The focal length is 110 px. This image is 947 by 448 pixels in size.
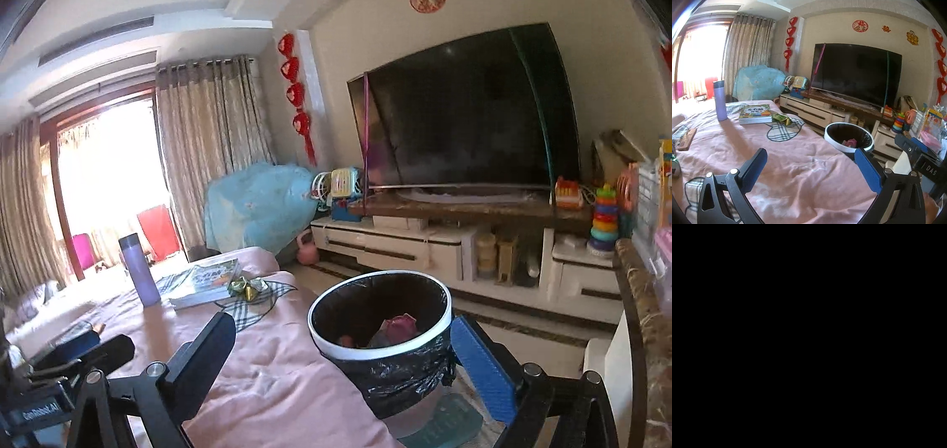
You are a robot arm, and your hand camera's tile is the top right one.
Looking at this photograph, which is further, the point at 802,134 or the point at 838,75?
the point at 838,75

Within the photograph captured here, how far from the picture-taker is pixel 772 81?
5.343 ft

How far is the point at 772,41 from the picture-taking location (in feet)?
6.555

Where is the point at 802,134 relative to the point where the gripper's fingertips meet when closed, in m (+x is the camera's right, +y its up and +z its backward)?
(-0.029, -0.027, -0.253)

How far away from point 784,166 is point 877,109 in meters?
1.242

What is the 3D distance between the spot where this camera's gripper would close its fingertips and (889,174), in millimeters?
97

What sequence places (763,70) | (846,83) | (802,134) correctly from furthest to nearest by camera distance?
(763,70), (846,83), (802,134)

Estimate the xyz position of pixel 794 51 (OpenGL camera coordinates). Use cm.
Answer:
(-28.8, 120.5, -163.5)

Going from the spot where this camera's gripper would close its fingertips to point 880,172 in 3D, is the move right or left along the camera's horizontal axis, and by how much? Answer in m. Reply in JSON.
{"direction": "right", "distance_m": 0.053}

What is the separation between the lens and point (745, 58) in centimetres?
171.8

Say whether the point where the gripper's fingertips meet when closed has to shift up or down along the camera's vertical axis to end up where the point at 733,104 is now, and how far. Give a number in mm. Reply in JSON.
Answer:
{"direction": "up", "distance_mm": 123}

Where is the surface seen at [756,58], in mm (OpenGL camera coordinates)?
(-1259, 1361, -1928)

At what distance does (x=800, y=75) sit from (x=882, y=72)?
135.2 centimetres

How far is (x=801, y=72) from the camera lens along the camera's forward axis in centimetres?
175.5

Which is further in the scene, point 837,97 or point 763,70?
point 763,70

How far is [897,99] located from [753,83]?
212.0cm

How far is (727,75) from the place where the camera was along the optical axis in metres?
1.532

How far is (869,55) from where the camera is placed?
0.926 metres

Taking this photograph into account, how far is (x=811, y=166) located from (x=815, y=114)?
1118 millimetres

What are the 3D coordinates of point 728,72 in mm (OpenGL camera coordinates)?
(-1691, 928, -1552)

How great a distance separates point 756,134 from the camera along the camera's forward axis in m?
0.344

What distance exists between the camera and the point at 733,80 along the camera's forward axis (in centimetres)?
169.1

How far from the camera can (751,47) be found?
5.553ft

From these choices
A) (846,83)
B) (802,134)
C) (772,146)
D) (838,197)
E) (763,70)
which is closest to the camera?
(838,197)

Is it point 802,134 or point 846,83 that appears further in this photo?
point 846,83

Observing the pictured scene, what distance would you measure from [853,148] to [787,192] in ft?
0.733

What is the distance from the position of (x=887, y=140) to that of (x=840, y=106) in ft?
2.134
